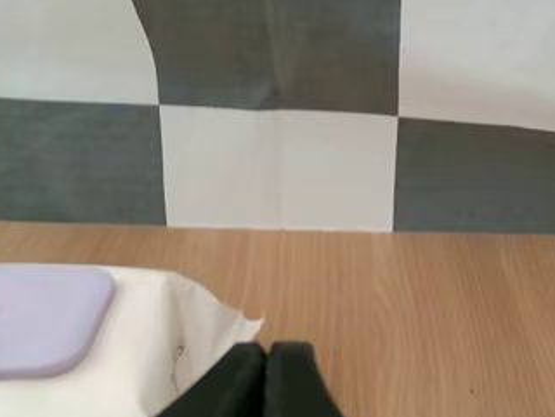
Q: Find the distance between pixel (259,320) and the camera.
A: Roughly 376 mm from the viewpoint.
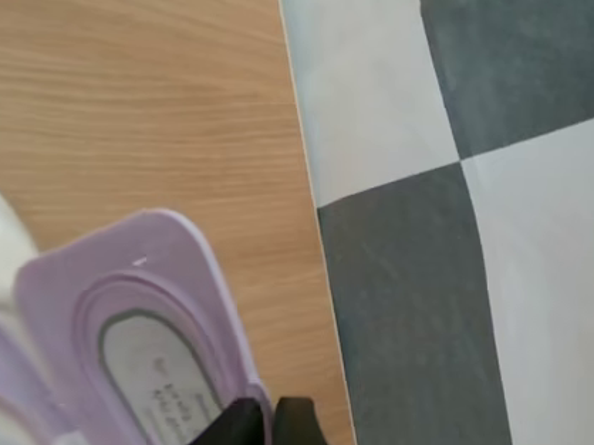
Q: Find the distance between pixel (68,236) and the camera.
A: Roughly 191 mm from the viewpoint.
